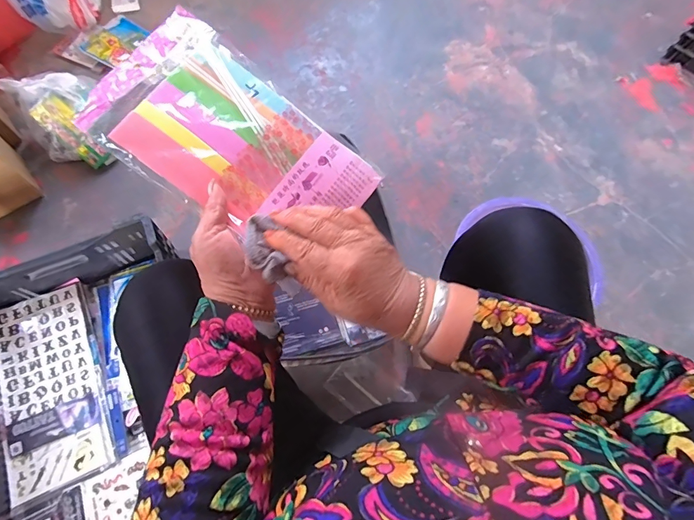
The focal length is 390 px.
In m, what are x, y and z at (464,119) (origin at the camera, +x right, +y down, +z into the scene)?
(0.314, -0.382, 1.085)

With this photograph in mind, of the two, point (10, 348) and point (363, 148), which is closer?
point (10, 348)

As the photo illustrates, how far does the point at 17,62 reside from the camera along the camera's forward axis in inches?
39.01

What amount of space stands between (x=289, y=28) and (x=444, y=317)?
1.15 m

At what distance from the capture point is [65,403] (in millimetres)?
690

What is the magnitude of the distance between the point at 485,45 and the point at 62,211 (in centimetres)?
125.0

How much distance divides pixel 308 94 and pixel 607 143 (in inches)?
32.16

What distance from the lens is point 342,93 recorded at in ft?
3.56

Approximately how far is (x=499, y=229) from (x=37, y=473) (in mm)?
839

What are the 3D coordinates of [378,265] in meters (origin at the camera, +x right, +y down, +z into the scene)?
(0.024, 0.004, 0.326)

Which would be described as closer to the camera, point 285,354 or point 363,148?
point 285,354

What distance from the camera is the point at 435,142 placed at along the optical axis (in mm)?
1044

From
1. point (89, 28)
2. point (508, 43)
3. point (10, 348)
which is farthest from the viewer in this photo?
point (508, 43)

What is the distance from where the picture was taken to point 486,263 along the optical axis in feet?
1.57

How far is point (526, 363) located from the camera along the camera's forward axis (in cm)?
33.0

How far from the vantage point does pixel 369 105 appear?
42.27 inches

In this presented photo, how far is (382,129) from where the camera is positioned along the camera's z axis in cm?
103.8

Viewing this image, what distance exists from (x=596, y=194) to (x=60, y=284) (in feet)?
4.14

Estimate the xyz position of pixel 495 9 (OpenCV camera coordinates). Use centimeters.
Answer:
(47.4, -81.1, 128.5)

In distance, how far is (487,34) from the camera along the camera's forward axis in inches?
48.90

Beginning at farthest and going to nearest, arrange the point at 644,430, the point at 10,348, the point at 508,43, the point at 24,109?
the point at 508,43 → the point at 24,109 → the point at 10,348 → the point at 644,430

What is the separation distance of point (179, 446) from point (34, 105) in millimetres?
929

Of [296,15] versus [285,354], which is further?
[296,15]
